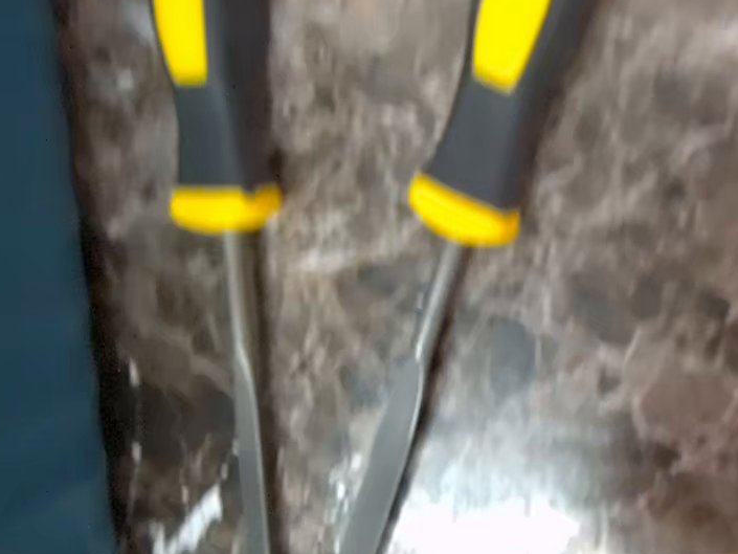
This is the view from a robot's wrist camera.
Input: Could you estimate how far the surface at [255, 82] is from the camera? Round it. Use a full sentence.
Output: The camera is separated from the surface at [255, 82] by 13 centimeters.
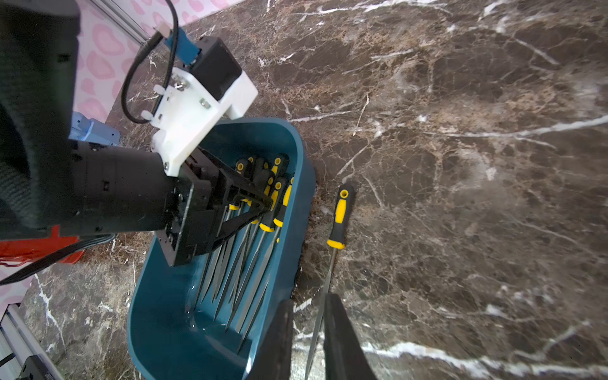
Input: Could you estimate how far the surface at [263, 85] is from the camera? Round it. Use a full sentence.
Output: The camera is separated from the surface at [263, 85] by 34 centimeters.
